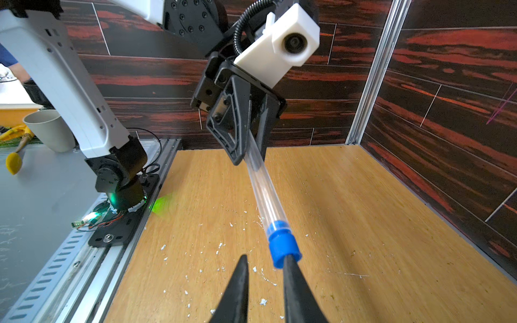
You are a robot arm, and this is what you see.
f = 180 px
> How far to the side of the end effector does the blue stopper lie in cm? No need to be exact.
right by 1 cm
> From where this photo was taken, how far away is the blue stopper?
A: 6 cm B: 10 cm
B
